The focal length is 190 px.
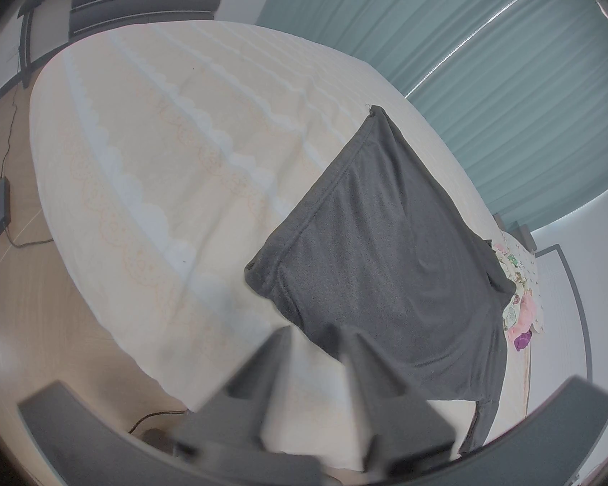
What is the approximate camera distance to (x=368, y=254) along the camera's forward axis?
0.502 ft

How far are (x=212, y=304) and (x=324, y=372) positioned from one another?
7.8 cm

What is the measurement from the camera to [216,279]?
97 millimetres

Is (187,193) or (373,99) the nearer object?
(187,193)

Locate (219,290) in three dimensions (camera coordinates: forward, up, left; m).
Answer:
(0.096, -0.026, 0.046)

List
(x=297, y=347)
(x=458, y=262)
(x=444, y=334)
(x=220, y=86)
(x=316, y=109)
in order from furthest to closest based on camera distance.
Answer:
(x=458, y=262) > (x=316, y=109) > (x=444, y=334) > (x=220, y=86) > (x=297, y=347)

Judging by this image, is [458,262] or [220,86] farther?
[458,262]

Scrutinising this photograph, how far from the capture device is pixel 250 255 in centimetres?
11.1

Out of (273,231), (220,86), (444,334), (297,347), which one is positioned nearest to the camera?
(297,347)

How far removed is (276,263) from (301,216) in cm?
4.4

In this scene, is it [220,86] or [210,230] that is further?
[220,86]

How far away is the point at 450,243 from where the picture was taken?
10.23 inches

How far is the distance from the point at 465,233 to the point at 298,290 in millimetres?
400

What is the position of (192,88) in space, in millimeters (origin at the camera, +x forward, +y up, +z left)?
(131, 148, 111)

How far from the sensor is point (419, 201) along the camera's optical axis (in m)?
0.250

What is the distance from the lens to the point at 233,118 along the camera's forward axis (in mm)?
142

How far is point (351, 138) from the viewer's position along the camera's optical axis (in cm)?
22.8

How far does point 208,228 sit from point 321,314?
0.086 m

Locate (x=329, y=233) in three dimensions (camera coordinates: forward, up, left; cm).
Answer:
(14.2, 0.7, -1.9)

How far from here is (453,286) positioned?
219 mm

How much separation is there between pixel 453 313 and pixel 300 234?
23.4cm

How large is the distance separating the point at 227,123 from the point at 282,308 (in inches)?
6.04

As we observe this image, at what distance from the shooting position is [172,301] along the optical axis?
0.272 ft
